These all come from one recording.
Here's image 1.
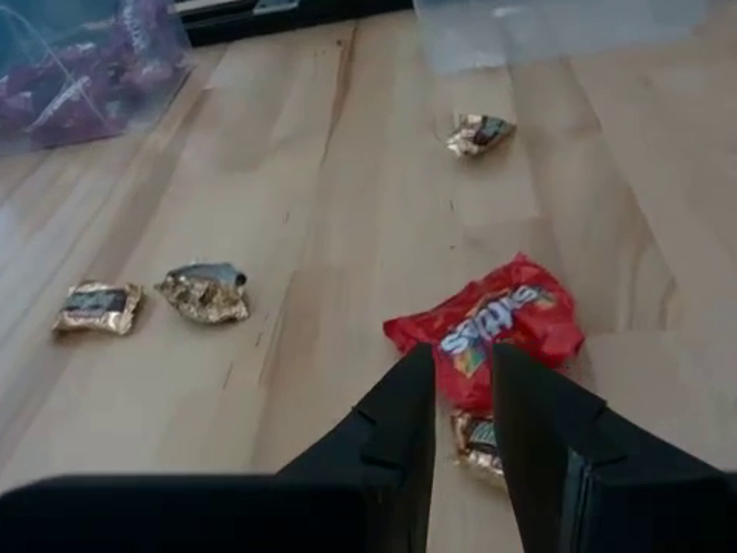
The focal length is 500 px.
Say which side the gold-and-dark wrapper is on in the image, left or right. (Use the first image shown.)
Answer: left
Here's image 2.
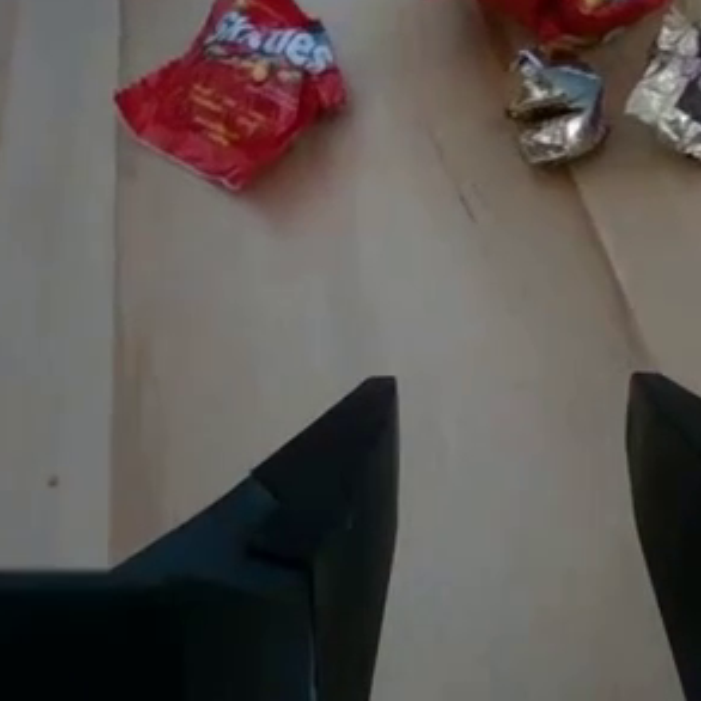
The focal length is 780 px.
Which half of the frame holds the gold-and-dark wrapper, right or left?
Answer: right
